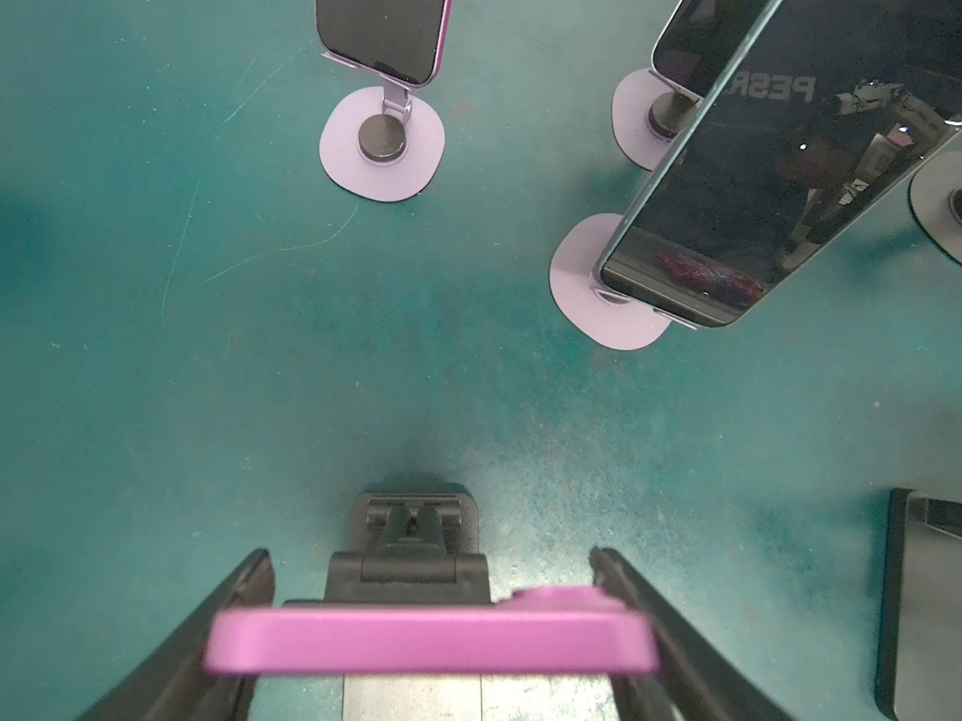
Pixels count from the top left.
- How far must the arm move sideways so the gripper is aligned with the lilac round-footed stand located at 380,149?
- left by 3.3 centimeters
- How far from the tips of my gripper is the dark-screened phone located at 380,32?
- 22.7 centimeters
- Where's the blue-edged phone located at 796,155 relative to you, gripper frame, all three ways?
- right by 13.0 centimeters, up by 8.0 centimeters, forward by 9.4 centimeters
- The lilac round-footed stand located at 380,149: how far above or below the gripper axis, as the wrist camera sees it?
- up by 7.6 centimeters
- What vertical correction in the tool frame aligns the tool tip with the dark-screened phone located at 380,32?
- up by 12.8 centimeters
